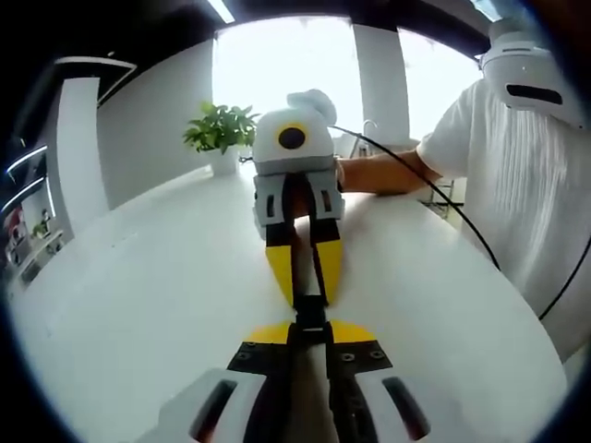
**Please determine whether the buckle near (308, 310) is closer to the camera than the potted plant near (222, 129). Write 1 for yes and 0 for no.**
1

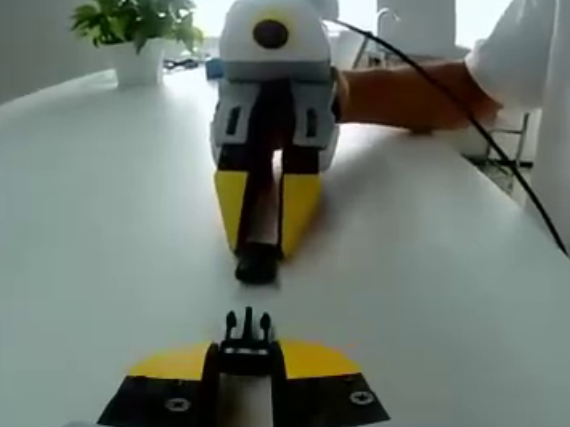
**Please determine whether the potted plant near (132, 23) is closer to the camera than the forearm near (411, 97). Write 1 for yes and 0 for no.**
0

